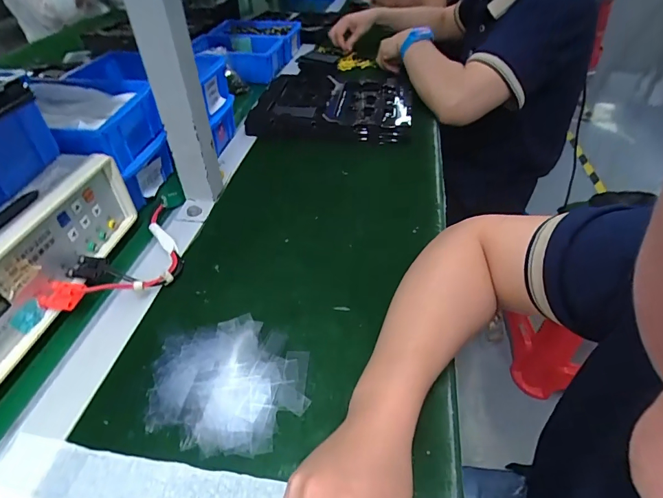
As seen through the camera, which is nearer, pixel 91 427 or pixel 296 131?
pixel 91 427

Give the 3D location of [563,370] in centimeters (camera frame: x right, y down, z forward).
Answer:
(57.4, 30.0, 98.8)

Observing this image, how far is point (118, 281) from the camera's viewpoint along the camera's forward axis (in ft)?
1.319

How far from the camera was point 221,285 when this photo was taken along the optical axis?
427mm

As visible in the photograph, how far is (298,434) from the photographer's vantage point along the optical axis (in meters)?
0.312

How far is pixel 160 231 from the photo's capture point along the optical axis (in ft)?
1.546

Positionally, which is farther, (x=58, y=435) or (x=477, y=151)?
(x=477, y=151)

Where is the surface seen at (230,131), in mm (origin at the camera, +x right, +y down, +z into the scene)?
(-159, -185, 627)

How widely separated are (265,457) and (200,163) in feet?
1.111

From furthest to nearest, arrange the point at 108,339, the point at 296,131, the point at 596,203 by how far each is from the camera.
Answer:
1. the point at 596,203
2. the point at 296,131
3. the point at 108,339

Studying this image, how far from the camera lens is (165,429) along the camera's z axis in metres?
0.313

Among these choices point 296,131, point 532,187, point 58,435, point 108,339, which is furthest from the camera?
point 532,187

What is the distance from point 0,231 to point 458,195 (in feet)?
2.474

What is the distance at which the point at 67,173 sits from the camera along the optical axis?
402mm

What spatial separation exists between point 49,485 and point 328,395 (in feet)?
0.689

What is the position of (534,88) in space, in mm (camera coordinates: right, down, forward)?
(343, -272, 677)

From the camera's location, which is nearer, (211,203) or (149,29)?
(149,29)

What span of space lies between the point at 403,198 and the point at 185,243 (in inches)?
11.72

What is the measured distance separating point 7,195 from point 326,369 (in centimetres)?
32.6

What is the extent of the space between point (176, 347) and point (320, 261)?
17.3 centimetres

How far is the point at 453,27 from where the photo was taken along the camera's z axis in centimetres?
102.6

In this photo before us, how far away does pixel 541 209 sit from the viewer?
3.044 ft

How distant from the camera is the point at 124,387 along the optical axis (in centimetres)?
34.5
